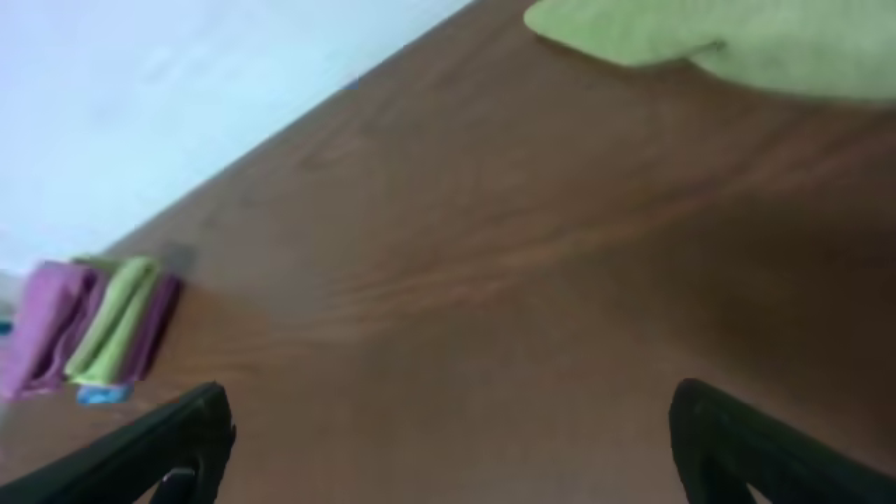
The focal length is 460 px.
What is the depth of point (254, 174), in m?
0.622
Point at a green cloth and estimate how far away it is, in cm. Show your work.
Pixel: (98, 357)
Edges: (106, 383), (118, 262)
Apparent size = sqrt((118 - 106)^2 + (383 - 262)^2) = 122 px
Real size: about 14.1 cm
Depth = focal length * real size / apparent size = 460 * 14.1 / 122 = 53.2 cm
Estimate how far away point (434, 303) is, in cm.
33.3
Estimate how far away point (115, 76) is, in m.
0.557
